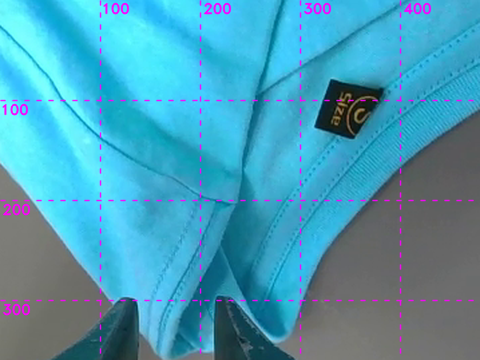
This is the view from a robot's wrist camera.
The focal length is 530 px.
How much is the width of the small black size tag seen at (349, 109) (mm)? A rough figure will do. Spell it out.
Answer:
Fourteen millimetres.
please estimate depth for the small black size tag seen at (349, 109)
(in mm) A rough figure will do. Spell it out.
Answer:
One hundred sixty-two millimetres.
